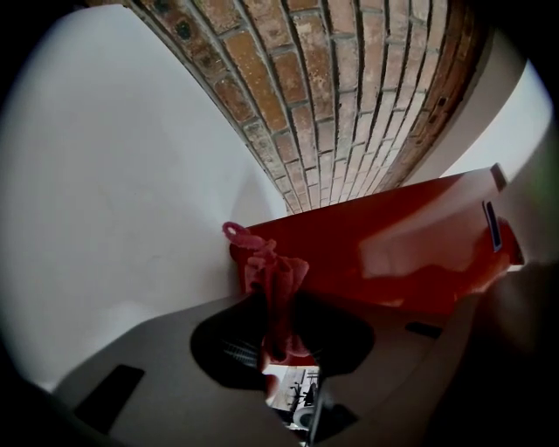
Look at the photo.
Work out how far the spot at pixel x=325, y=170 is from the camera's viewpoint. In centimetres, please. Just the number.

47.5

Identify whichever of the red cloth and the spot at pixel x=181, y=159 lies farther from the camera.

spot at pixel x=181, y=159

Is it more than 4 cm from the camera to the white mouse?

Can't see any white mouse.

Distance of the spot at pixel x=210, y=170 from the lens (centimetres)? Just the number.

16.9

